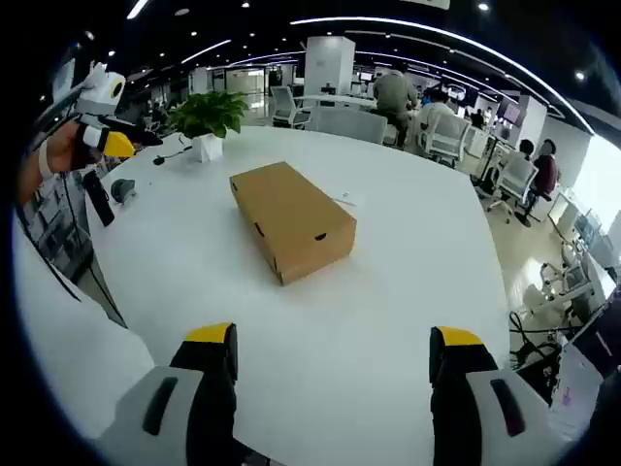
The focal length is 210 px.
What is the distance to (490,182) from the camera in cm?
223.5

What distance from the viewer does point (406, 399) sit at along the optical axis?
0.691 feet

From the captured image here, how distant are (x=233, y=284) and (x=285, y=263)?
0.129 meters

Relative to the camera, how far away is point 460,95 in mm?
2016

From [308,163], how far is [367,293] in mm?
527

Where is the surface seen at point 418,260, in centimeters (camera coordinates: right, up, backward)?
(20.7, -5.3, -40.6)

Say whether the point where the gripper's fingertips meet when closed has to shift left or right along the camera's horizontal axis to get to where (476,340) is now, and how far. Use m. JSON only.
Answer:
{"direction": "right", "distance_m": 0.068}

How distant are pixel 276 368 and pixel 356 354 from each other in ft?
0.397

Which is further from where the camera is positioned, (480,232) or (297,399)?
(480,232)

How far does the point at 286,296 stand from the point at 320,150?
0.655 m

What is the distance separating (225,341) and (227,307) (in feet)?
0.871

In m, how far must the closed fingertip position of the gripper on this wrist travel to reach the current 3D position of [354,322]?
0.202

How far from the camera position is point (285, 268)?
301 mm

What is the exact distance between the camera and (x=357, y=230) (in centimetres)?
46.2

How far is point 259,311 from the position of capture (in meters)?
0.311

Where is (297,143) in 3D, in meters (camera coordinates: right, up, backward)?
(-0.117, 0.428, -0.870)

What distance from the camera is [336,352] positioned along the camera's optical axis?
0.270 meters

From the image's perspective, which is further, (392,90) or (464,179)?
(392,90)

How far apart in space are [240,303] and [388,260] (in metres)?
0.296

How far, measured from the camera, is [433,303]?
332mm

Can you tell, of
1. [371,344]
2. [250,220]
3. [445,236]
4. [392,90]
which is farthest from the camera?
[392,90]

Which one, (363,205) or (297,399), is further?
(363,205)

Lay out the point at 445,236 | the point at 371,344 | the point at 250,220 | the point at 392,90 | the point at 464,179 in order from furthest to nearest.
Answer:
1. the point at 392,90
2. the point at 464,179
3. the point at 445,236
4. the point at 250,220
5. the point at 371,344

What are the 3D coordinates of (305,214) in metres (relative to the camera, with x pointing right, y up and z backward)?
(-0.031, 0.038, -0.354)

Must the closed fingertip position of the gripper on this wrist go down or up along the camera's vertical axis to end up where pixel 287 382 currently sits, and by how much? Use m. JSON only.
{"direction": "down", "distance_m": 0.152}

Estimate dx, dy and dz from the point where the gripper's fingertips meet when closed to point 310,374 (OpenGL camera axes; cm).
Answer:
(-2.8, -14.2, -11.6)

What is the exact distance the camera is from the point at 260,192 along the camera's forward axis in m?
0.400
